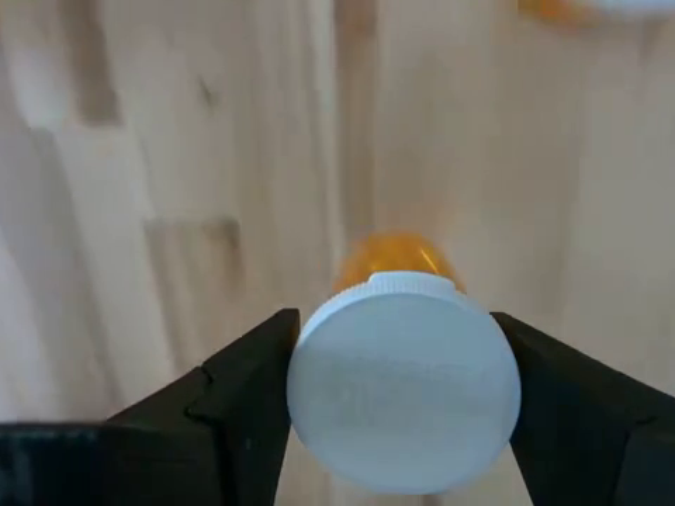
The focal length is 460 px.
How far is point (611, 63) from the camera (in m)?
0.153
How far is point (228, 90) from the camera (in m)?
0.171
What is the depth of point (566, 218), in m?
0.172
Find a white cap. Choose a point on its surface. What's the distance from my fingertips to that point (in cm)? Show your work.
Where the fingertips would meet: at (399, 336), depth ≈ 11.0 cm
White cap: at (405, 401), depth ≈ 8.3 cm
Ahead = object depth - fingertip depth = 8.3 - 11.0 = -2.7 cm
Right of the fingertips ≈ -0.1 cm
Down from the fingertips ≈ 0.7 cm
Distance = √(ahead² + right² + down²) = √((-2.7)² + (-0.1)² + 0.7²) = 2.8 cm
